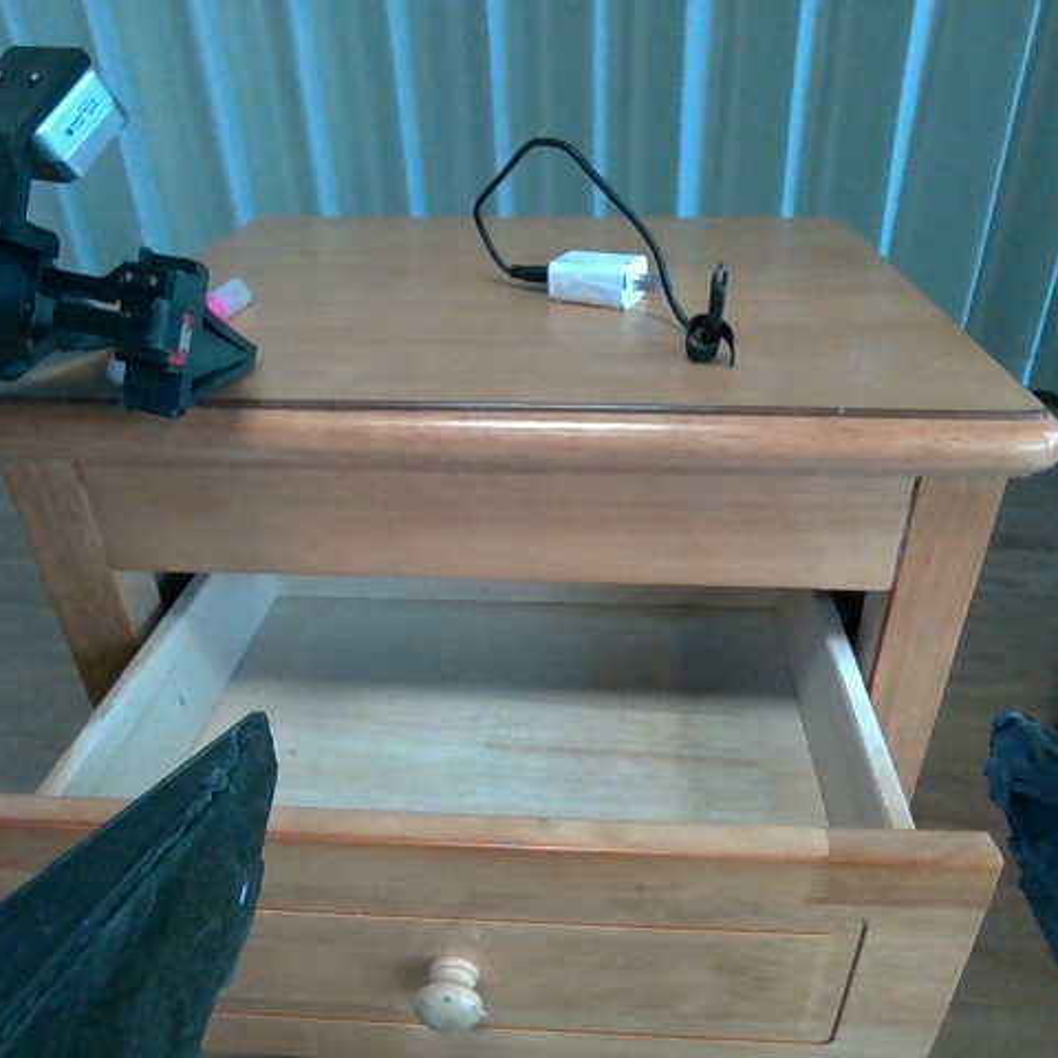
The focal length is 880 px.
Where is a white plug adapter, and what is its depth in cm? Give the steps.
Location: (596, 278)
Opposite edges: (548, 275), (645, 283)
Apparent size = √((645 - 548)² + (283 - 275)²) = 97 px
True size ≈ 5.3 cm
Distance = focal length · true size / apparent size = 880 · 5.3 / 97 = 48.1 cm
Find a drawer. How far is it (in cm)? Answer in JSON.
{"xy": [417, 847], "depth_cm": 29.0}
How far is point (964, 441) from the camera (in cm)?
34.9
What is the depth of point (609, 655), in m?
0.530
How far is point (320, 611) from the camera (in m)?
0.570
